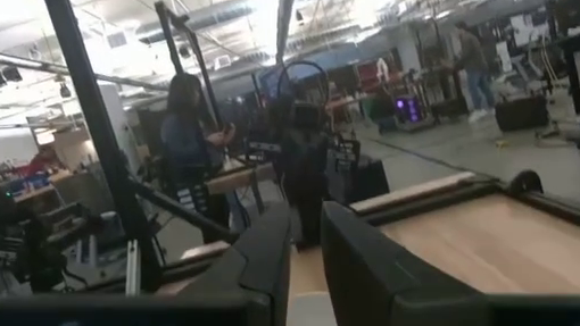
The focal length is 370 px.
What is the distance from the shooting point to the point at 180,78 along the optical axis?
2411 mm

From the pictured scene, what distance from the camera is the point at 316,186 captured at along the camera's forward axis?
73.6 cm

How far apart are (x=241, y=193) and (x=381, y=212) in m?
1.477

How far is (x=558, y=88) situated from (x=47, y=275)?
17.641 feet

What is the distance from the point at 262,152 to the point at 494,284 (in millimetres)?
364

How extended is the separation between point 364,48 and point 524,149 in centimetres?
243.7

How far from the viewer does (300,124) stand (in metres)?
0.620

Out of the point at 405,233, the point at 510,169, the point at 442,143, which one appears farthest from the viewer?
the point at 442,143

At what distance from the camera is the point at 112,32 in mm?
4391

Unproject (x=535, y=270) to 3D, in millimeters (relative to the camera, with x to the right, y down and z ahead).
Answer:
(302, 133, 465)

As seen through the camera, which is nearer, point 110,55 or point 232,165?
point 232,165

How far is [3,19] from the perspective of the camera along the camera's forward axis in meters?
3.400

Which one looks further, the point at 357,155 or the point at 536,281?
the point at 357,155

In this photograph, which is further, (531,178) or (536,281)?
(531,178)

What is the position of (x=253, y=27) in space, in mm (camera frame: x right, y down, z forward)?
(-510, -1844, 4988)

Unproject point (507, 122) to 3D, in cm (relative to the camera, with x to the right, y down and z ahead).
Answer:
(281.6, -53.2, 486.2)

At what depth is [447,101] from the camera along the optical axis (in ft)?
17.703

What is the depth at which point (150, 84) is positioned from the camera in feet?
15.048

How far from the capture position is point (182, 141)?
2304mm

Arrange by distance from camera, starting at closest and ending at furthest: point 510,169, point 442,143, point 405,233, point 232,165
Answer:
point 405,233, point 232,165, point 510,169, point 442,143

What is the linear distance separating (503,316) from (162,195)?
77.4 centimetres

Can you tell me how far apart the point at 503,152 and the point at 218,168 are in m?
3.419

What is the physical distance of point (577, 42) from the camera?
3809 mm
